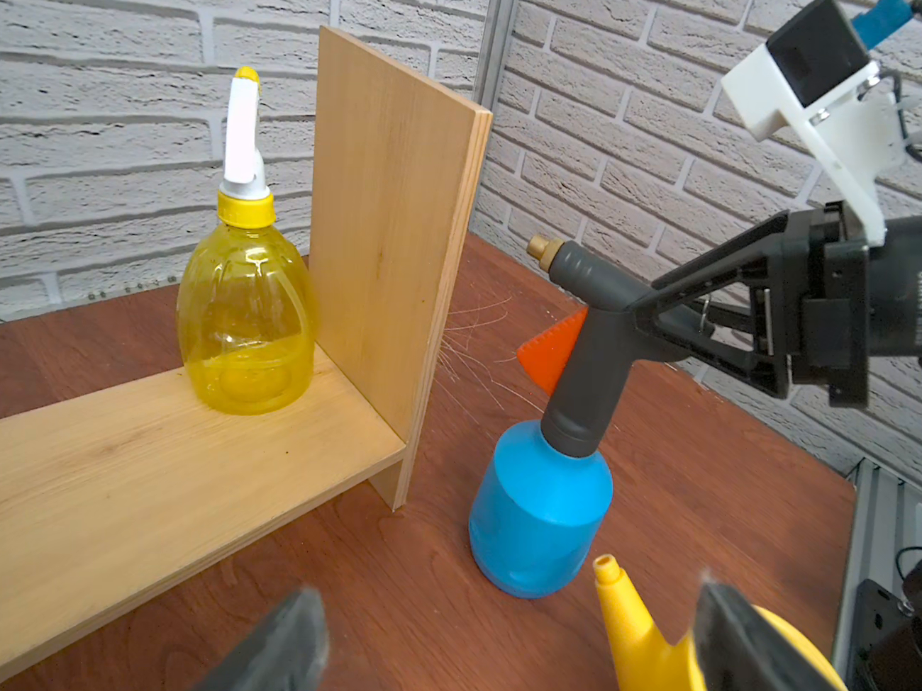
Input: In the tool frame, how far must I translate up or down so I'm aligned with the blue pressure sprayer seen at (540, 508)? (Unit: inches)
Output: 5.8 inches down.
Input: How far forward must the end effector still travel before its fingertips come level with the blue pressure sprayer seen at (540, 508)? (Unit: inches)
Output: 6.6 inches.
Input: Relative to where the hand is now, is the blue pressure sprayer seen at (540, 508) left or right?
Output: Right.
